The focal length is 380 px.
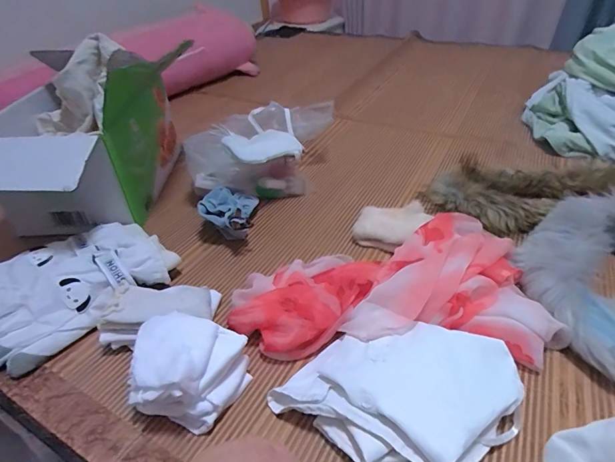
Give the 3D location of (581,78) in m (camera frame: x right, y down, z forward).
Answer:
(0.693, -0.385, 0.953)

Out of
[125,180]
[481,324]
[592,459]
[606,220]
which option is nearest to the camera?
[592,459]

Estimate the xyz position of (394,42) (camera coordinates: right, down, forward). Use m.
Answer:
(0.309, -0.668, 1.337)

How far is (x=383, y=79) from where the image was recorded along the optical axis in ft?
3.687

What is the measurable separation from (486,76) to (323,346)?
3.571 feet

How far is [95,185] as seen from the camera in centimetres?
60.7

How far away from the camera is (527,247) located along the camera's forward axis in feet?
1.745

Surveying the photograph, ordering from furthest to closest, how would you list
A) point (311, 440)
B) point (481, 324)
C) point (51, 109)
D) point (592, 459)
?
point (51, 109), point (481, 324), point (311, 440), point (592, 459)

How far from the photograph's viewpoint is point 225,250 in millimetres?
607

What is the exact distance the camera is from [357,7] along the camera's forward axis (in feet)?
6.293

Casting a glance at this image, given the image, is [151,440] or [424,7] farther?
[424,7]

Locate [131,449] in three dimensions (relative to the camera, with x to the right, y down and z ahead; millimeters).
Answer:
(-170, 211, 364)

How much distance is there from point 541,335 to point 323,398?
0.266 m

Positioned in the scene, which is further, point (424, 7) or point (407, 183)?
point (424, 7)

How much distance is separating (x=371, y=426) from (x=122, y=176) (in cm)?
51.8

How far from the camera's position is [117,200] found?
0.644 meters

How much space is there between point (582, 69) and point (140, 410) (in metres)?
1.199

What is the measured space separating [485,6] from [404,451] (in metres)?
1.932

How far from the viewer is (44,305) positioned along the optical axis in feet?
1.552

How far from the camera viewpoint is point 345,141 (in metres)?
0.890

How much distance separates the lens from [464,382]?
0.362 m

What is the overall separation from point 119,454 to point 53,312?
21.0 cm

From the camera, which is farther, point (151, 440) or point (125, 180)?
point (125, 180)
